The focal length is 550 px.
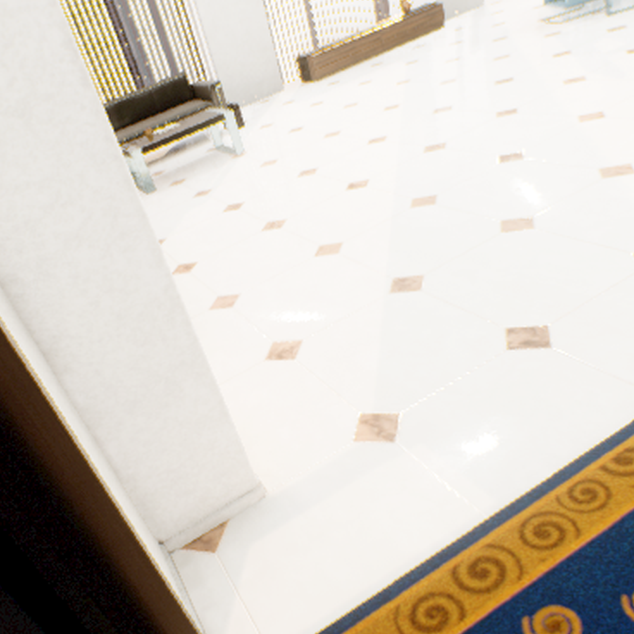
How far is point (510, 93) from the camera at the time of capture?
212 inches

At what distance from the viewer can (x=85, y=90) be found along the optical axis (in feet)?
3.99

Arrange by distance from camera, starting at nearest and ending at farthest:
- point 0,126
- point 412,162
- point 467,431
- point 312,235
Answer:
point 0,126
point 467,431
point 312,235
point 412,162

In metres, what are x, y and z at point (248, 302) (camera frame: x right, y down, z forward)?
(-0.41, -0.08, 3.21)

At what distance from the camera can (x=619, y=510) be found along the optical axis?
1.63 metres

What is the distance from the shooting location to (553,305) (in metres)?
2.53

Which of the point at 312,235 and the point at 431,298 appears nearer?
the point at 431,298

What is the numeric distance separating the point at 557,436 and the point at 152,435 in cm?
131

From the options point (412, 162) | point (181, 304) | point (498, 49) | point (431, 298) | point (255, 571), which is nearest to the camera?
point (181, 304)

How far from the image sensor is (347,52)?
865cm

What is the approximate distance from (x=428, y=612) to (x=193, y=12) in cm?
845

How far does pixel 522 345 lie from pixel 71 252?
5.84ft

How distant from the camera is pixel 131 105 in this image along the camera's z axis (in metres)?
7.04

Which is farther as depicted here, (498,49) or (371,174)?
(498,49)

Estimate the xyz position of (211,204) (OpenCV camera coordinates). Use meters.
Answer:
(-0.98, -1.00, 4.97)

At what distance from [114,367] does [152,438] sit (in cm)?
28

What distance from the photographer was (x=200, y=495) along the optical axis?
70.0 inches

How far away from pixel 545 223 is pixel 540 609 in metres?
2.23

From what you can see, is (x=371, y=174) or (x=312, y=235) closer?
(x=312, y=235)

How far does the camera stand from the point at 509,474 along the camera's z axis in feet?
5.95

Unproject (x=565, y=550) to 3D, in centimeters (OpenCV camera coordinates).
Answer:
(66, 64, 155)

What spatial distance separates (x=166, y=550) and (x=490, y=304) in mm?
1770

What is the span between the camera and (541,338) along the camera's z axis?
2360 millimetres
